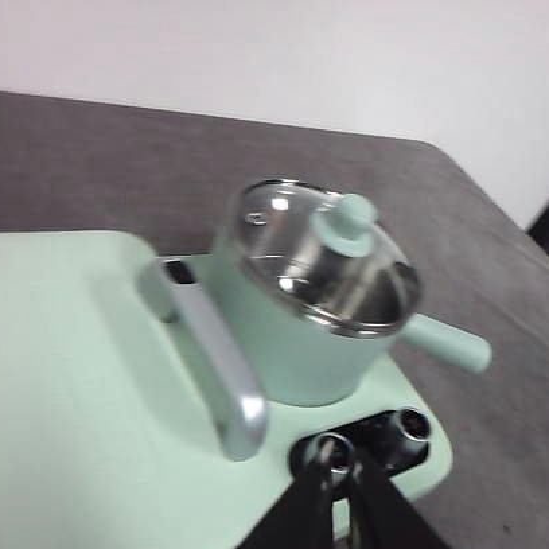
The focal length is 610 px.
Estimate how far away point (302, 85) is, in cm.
87.4
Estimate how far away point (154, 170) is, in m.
0.668
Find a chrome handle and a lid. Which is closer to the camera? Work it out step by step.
Chrome handle: pixel (213, 355), depth: about 35.2 cm
Lid: pixel (311, 242), depth: about 42.4 cm
Compare the depths: 35.2 < 42.4
Closer: chrome handle
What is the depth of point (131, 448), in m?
0.326
